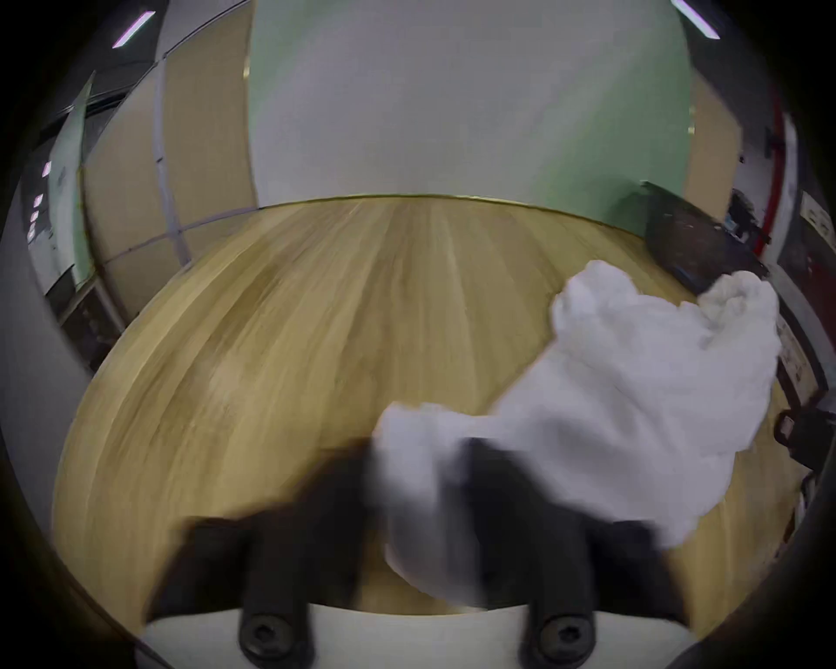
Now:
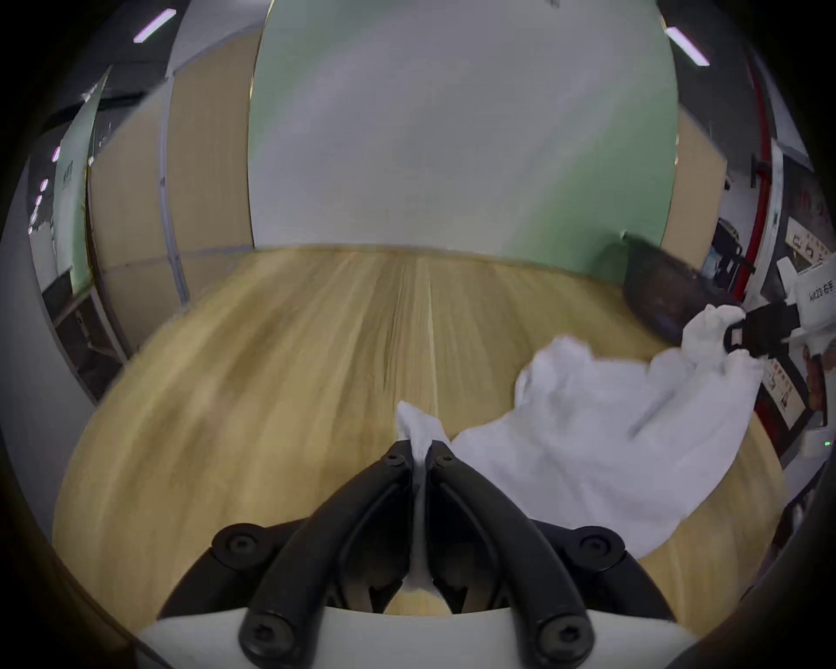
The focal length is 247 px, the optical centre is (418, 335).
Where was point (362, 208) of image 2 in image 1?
[367, 157]
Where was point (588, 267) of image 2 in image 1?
[606, 216]
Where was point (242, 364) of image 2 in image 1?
[239, 312]
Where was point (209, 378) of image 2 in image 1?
[203, 332]
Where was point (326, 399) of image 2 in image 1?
[333, 337]
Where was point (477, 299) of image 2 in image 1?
[497, 237]
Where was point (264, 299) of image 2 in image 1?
[265, 250]
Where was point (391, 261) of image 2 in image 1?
[400, 207]
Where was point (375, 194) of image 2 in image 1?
[379, 141]
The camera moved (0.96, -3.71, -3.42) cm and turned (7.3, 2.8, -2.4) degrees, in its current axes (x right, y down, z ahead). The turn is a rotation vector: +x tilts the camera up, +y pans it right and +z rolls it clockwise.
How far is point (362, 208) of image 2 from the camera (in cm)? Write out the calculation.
Match in image 1: (367, 157)
Lens distortion: too large to triangulate
Depth by eye: about 49.4 cm
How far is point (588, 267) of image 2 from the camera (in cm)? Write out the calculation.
Match in image 1: (606, 216)
Lens distortion: too large to triangulate
Depth by eye: about 54.0 cm
